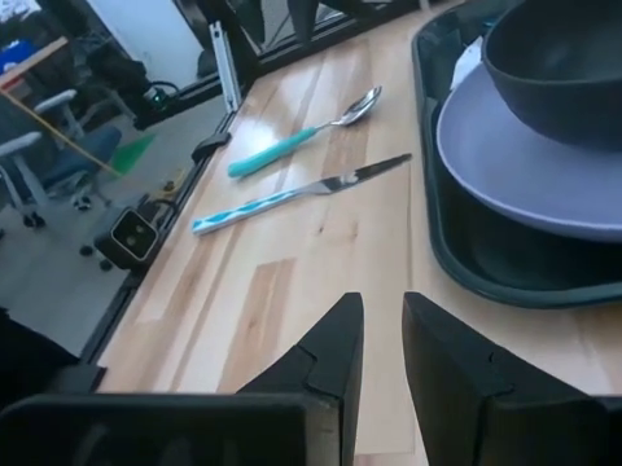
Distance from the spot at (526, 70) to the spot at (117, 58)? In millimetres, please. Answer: about 757 millimetres
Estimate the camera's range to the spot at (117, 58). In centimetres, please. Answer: about 80.1 centimetres
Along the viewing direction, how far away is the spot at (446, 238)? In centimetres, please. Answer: about 25.6 centimetres
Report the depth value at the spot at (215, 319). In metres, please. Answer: about 0.335 metres
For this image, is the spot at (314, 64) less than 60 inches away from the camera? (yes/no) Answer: yes
